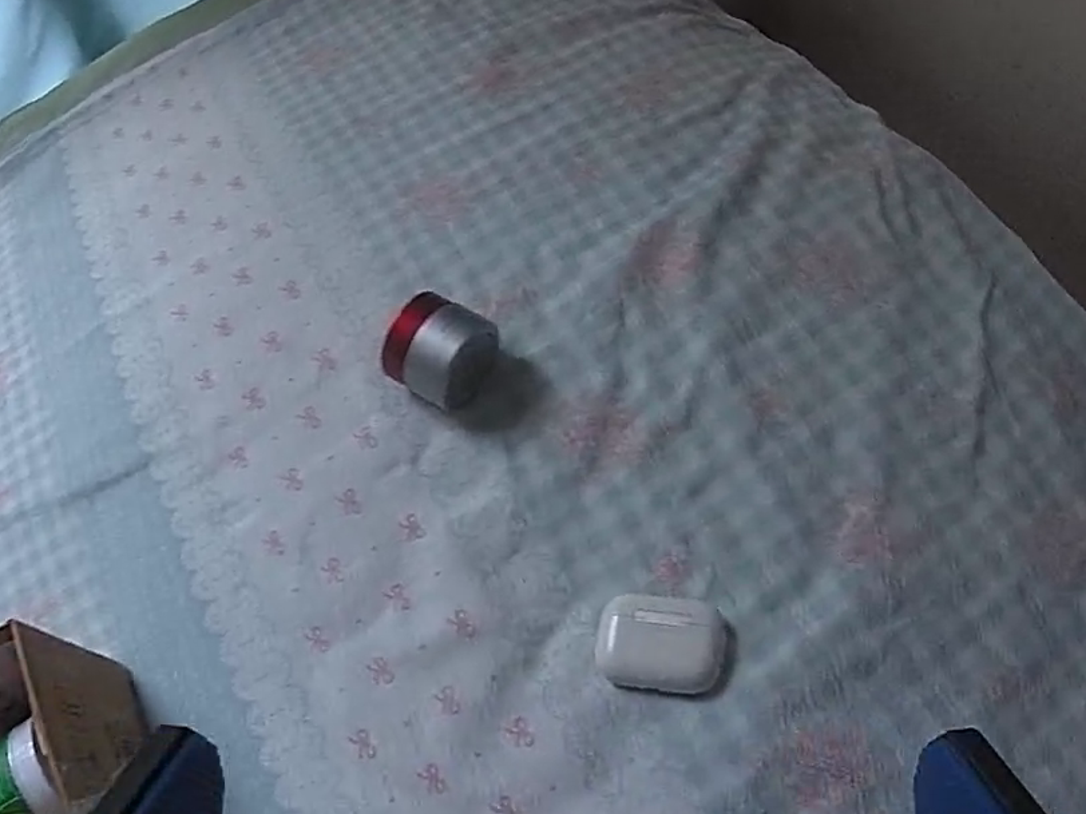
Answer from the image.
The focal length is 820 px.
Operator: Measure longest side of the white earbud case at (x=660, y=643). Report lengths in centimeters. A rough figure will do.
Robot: 6 centimeters
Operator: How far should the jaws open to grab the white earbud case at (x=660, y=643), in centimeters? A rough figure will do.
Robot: 4 centimeters
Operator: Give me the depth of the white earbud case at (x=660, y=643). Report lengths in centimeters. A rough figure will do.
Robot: 37 centimeters
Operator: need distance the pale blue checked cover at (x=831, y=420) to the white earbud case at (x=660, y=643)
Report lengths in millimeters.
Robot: 148 millimeters
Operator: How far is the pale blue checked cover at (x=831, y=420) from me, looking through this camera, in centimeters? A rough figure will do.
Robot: 41 centimeters
